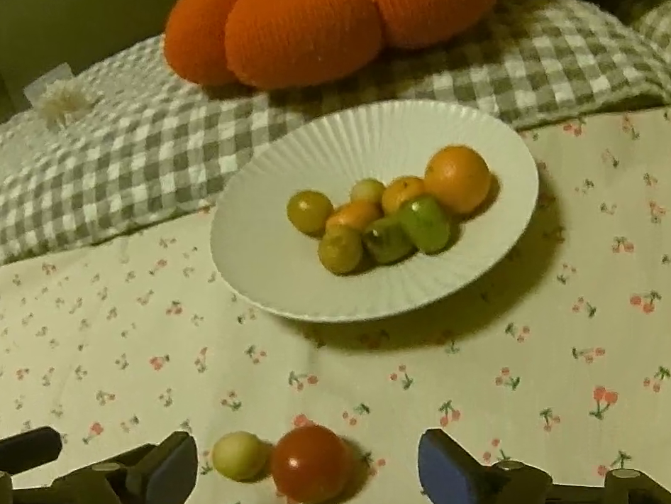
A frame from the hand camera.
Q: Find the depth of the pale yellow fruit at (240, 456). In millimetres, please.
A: Around 250 millimetres.
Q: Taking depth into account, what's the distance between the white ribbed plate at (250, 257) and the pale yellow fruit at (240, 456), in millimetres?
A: Around 129 millimetres.
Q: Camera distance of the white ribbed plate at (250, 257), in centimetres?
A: Around 32.5 centimetres.
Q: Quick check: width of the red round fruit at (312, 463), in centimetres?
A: Around 3.7 centimetres.
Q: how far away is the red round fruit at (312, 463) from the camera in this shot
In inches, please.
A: Around 8.9 inches.
